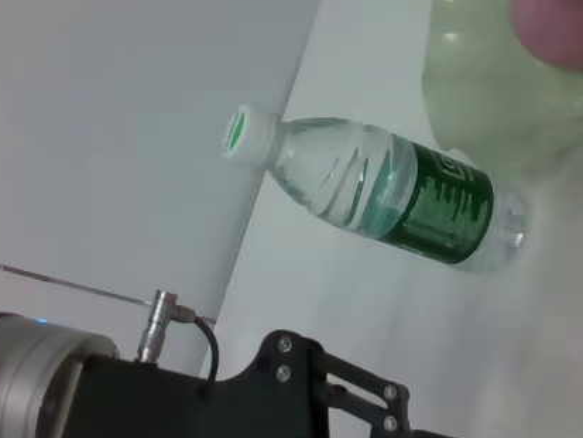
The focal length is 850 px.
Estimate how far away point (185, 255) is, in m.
0.863
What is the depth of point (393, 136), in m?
0.463
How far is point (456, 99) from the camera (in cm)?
51.3
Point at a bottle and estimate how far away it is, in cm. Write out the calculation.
Pixel: (379, 185)
Edge pixels: (227, 133), (524, 233)
Span in pixels = sqrt((524 - 227)^2 + (233 - 133)^2) = 313 px
Actual span ≈ 17.8 cm
Depth = focal length * actual span / span in pixels = 850 * 17.8 / 313 = 48.3 cm
